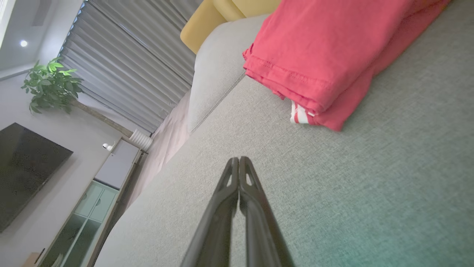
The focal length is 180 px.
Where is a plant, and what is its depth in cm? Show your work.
Position in the image: (51, 85)
Opposite edges: (51, 60), (52, 108)
Size in pixels = √((52 − 51)² + (108 − 60)²) = 48 px
Physical size ≈ 71.0 cm
Depth = focal length × physical size ÷ size in pixels = 180 × 71.0 ÷ 48 = 266.2 cm
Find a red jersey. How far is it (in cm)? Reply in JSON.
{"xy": [333, 56], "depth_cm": 14.4}
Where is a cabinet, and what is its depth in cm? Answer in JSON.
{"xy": [93, 200], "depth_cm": 196.9}
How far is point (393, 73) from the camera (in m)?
0.142
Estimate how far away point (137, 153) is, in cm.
293.4
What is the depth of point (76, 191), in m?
2.163
